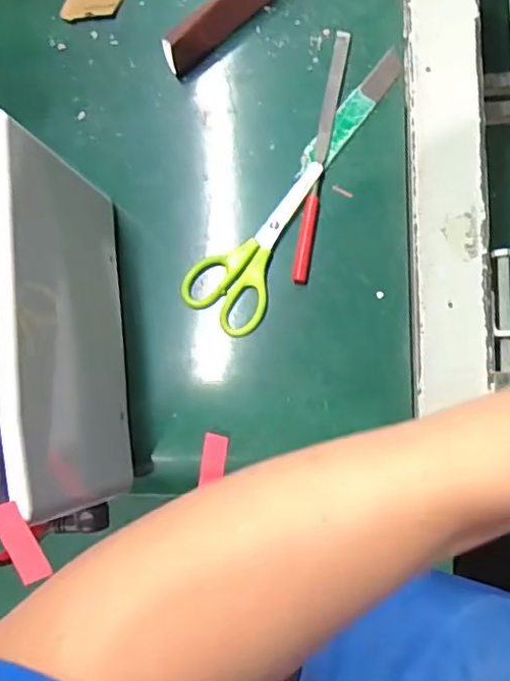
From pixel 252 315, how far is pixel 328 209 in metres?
0.090

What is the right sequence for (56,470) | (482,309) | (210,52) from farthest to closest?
(210,52)
(482,309)
(56,470)

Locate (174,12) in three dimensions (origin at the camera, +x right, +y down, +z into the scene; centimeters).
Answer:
(-6.1, -24.9, 45.2)

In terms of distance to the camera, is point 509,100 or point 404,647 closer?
point 404,647

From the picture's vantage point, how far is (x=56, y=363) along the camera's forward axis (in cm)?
32.4

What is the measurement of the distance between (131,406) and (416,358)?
19.6cm

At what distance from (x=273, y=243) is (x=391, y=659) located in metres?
0.261

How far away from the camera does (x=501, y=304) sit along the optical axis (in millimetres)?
414

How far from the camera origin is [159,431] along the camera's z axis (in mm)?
421

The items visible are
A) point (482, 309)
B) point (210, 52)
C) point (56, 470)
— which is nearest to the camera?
point (56, 470)

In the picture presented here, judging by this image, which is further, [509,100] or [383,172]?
[509,100]

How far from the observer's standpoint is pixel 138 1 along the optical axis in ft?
1.495

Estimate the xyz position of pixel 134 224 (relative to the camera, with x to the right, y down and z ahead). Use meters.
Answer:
(-0.087, -0.084, 0.435)

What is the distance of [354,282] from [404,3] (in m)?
0.207

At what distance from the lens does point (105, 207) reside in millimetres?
415

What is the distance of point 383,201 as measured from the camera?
41.9 cm

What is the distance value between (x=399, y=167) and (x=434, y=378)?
14.9cm

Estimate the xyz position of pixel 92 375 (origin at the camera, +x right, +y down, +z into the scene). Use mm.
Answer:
(-99, 21, 370)

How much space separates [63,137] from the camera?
0.453m

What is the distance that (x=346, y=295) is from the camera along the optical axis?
1.359 feet

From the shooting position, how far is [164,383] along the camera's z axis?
42.4 cm

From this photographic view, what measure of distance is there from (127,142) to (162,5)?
110 mm
